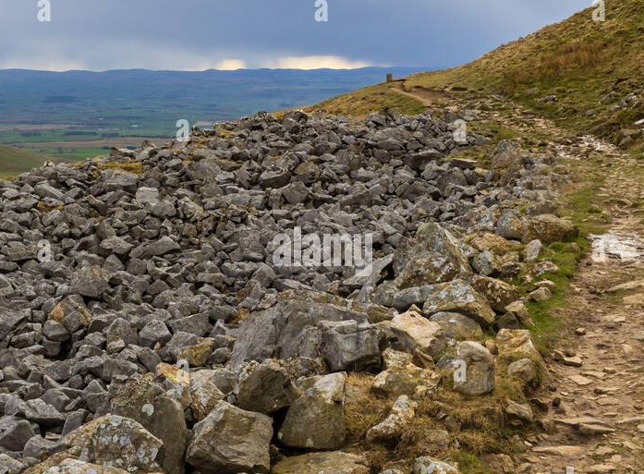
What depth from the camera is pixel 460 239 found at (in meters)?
19.2

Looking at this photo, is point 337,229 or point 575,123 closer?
point 337,229

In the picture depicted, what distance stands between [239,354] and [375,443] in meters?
4.85

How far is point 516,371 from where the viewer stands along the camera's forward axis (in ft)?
36.8

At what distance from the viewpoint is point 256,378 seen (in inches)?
377

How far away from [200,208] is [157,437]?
18541 mm

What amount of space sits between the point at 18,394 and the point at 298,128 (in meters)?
27.1

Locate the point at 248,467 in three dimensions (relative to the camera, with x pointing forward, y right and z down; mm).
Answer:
(8455, -1000, 3120)

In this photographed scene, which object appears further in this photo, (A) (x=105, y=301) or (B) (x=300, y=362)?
(A) (x=105, y=301)

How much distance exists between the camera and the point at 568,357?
12733 millimetres

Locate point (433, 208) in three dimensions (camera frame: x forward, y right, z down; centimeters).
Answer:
(2654, 459, -113)

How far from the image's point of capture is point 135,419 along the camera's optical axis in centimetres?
885

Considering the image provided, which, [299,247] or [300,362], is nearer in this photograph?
[300,362]

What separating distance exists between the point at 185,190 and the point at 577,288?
18121 millimetres

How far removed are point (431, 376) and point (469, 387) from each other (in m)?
0.70

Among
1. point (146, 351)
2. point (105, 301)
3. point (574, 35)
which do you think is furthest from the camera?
point (574, 35)

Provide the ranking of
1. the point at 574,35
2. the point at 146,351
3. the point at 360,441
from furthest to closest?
the point at 574,35 > the point at 146,351 > the point at 360,441

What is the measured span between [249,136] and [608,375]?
1088 inches

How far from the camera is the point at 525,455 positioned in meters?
9.58

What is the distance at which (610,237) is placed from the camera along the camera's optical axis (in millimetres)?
20056

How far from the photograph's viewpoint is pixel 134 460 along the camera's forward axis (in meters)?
8.02

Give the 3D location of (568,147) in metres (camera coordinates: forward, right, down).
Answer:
(37.45, 14.17, -5.07)

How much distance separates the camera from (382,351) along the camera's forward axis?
38.6ft
